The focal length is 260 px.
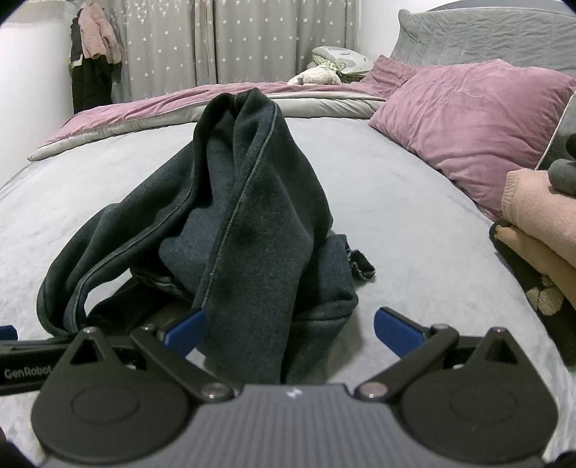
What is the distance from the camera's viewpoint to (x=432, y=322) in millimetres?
262

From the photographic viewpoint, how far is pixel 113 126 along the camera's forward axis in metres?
0.88

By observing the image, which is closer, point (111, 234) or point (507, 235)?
point (111, 234)

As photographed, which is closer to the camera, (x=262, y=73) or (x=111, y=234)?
(x=111, y=234)

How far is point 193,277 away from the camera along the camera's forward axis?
0.15 m

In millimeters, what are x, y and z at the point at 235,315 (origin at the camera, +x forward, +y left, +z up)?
(135, 30, -36)

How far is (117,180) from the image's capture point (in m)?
0.54

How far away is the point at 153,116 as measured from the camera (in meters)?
0.89

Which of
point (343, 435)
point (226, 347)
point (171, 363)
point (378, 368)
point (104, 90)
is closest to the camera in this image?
point (343, 435)

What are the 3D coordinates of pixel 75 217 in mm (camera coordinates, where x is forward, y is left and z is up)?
(425, 463, 60)

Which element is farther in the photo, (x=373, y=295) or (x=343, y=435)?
(x=373, y=295)

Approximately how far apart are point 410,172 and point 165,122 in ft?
3.01

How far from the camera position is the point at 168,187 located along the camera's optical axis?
0.20 meters

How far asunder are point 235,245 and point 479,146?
0.54 m

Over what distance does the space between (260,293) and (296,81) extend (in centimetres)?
126.3

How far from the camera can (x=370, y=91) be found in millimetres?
1033

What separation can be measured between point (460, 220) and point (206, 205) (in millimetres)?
425

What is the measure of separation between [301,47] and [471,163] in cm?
214.6

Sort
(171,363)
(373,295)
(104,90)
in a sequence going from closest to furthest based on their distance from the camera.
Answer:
(171,363)
(373,295)
(104,90)

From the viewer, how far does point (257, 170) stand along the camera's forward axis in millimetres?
135

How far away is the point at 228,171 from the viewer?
0.641 feet

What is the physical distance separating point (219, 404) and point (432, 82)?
84.9cm

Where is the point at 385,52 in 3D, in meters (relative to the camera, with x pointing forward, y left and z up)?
(1.510, -0.685, 1.438)
